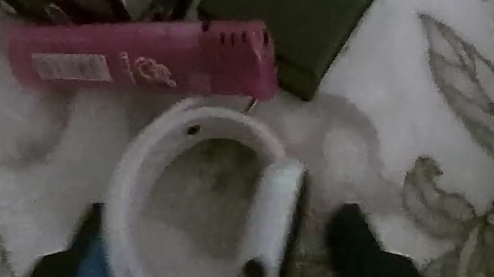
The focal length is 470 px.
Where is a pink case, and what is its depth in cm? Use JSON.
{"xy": [183, 58], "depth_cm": 10.9}
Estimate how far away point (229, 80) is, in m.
0.108
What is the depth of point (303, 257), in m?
0.120
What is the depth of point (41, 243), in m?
0.123
